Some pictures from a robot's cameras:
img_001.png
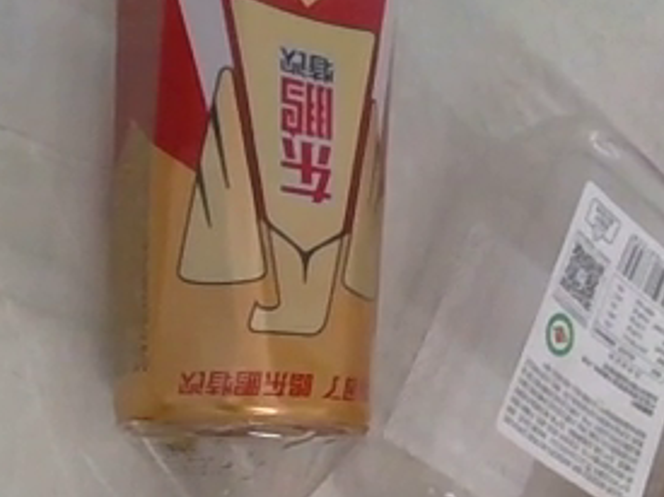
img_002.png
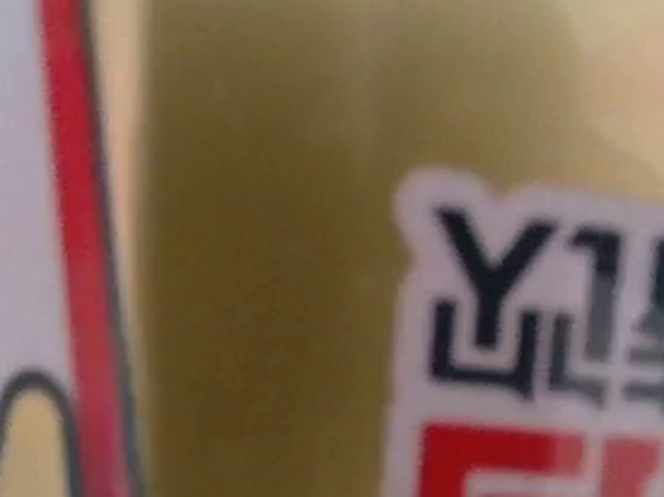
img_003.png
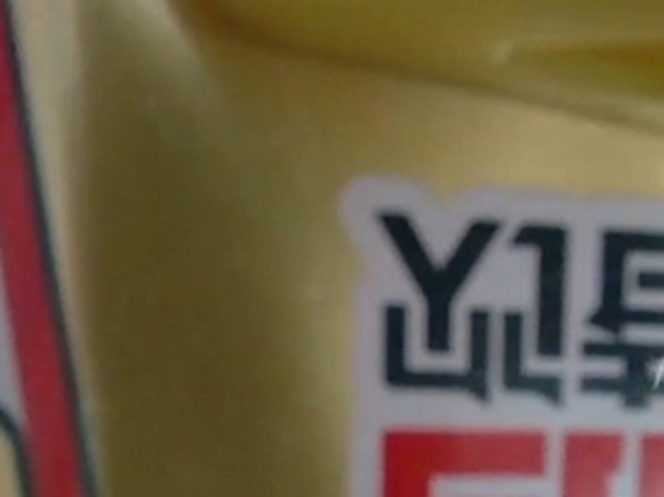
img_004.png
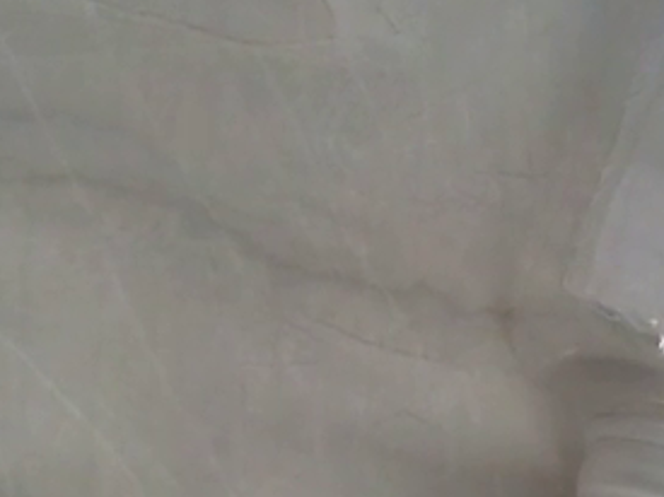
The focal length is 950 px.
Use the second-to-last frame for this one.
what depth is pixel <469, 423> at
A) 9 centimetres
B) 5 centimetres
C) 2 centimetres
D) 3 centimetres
B)
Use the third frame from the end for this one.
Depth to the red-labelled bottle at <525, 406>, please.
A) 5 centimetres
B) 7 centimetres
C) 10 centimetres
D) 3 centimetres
A)
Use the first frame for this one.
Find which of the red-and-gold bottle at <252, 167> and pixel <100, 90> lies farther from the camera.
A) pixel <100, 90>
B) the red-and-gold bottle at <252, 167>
A)
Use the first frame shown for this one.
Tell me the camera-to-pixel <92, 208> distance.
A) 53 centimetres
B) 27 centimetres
B)
